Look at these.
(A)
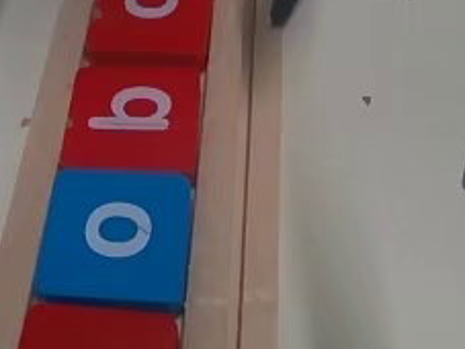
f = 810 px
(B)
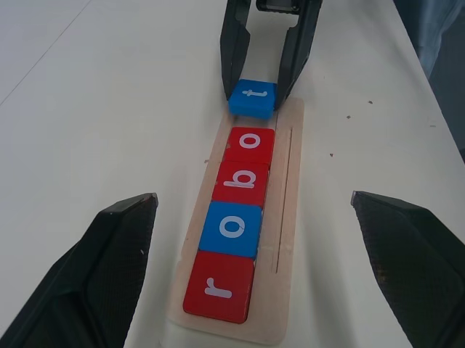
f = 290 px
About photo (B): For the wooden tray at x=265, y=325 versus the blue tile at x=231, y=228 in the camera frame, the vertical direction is down.
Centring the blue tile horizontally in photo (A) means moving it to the right.
